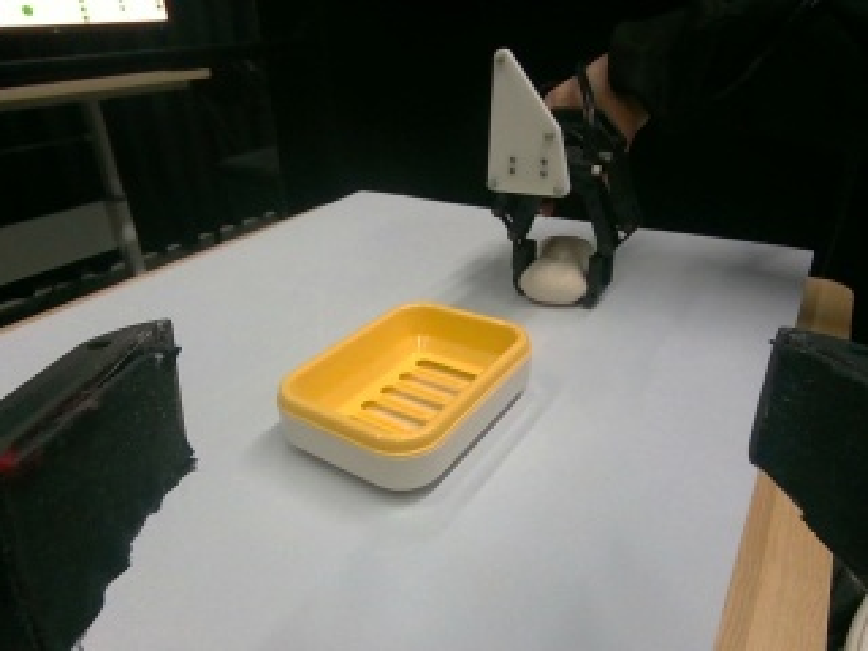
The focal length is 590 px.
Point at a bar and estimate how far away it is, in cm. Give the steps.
Location: (557, 272)
Endpoints: (528, 268), (590, 273)
Apparent size = √((590 − 528)² + (273 − 268)²) = 62 px
Real size ≈ 4.6 cm
Depth = focal length × real size / apparent size = 590 × 4.6 / 62 = 43.8 cm
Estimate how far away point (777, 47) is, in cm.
36.8
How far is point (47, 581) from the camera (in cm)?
6.1
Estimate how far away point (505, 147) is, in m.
0.370
